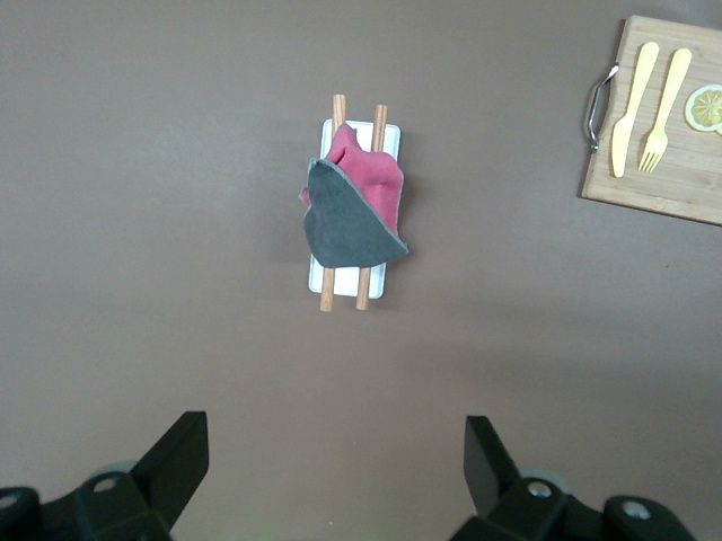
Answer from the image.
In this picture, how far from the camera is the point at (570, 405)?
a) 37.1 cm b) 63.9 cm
b

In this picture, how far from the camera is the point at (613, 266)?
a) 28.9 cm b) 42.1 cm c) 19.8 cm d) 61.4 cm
d

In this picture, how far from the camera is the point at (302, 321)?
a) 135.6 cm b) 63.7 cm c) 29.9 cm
b

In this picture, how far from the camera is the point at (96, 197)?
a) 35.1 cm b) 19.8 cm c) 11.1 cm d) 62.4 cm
d

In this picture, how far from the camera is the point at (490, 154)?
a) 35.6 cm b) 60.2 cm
b

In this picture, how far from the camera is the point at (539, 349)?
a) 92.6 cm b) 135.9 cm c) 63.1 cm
c

